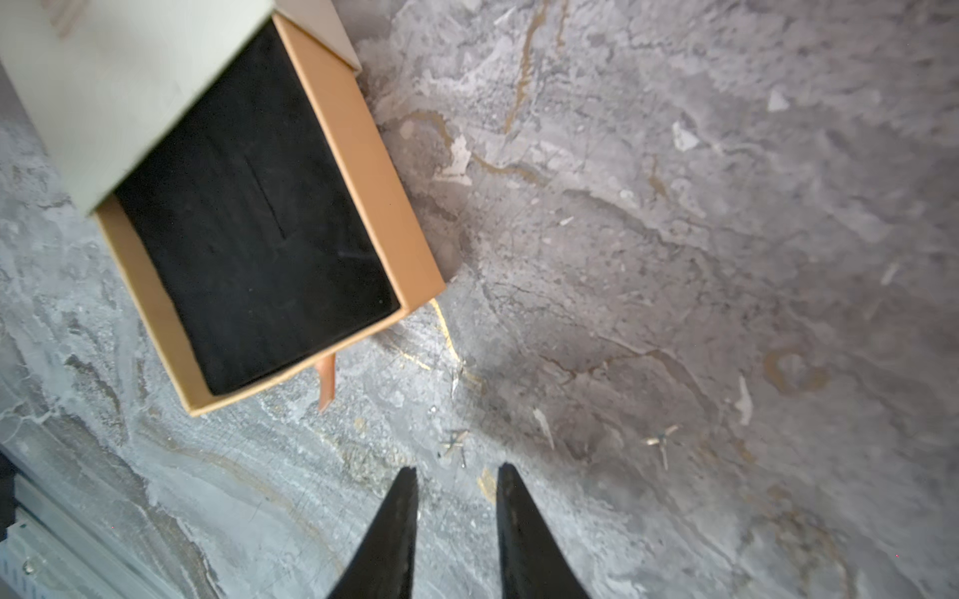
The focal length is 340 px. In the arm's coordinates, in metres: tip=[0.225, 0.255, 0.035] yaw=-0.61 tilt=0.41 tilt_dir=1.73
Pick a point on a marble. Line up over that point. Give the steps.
Marble: pixel (681, 177)
Going straight down, the gripper lands at: (482, 437)
Gap right in the picture ≈ 0.052 m
Gap up in the picture ≈ 0.080 m
Picture right, in the arm's axes = (cos(yaw), sin(yaw)) = (cos(-0.61), sin(-0.61)) = (0.820, -0.573)
Picture up, in the arm's axes = (-sin(yaw), cos(yaw)) = (0.573, 0.820)
Move = gap right * picture right + gap up * picture up = 0.052 * (0.820, -0.573) + 0.080 * (0.573, 0.820) = (0.088, 0.036) m
Target = tip + move = (0.225, 0.255) + (0.088, 0.036) = (0.313, 0.291) m
Distance to move = sqrt(0.088^2 + 0.036^2) = 0.095 m
Lined up before the move (within 0.02 m)? 0.095 >= 0.02, so no
